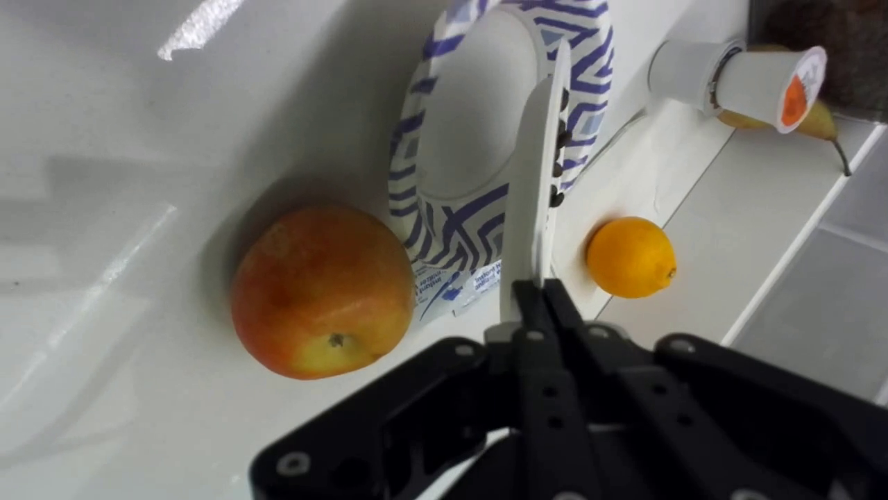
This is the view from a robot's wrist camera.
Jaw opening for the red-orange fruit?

approx. 7.7 centimeters

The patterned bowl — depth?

approx. 22.9 centimeters

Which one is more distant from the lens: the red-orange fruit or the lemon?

the lemon

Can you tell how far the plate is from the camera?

approx. 16.6 centimeters

